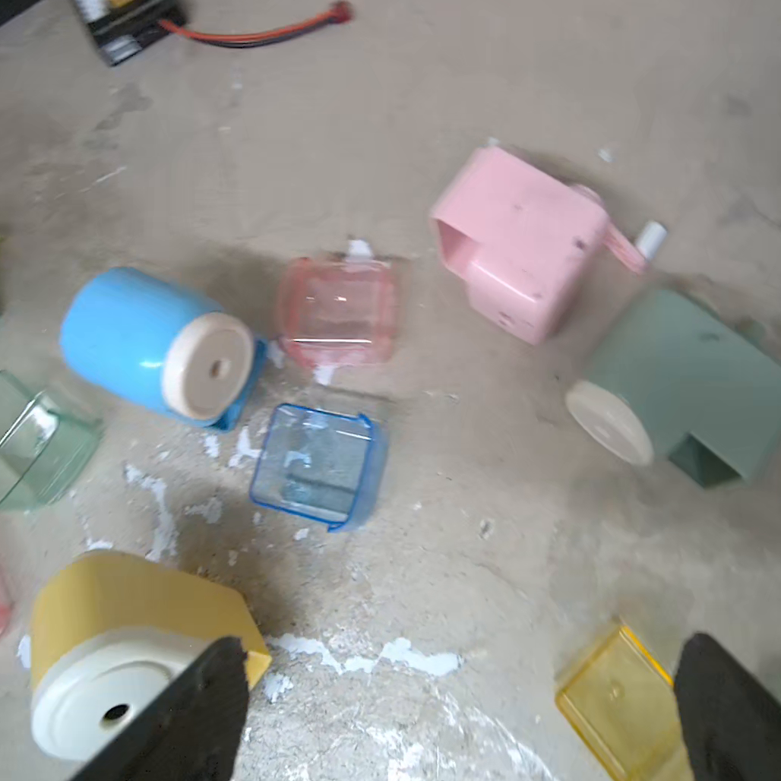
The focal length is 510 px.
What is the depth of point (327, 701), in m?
0.255
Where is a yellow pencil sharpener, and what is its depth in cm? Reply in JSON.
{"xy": [128, 646], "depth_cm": 18.6}
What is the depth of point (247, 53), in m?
0.376
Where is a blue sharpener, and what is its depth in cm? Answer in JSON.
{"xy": [150, 346], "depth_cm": 22.4}
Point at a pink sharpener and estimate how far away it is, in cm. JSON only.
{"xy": [520, 243], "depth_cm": 24.9}
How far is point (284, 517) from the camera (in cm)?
28.2
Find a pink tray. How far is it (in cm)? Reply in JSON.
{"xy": [338, 309], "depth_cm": 31.2}
